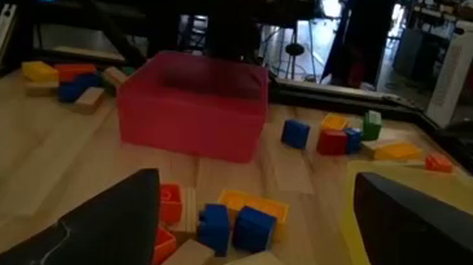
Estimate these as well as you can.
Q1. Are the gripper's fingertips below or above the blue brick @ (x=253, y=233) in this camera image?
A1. above

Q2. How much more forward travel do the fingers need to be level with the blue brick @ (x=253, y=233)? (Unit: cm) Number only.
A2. 19.9

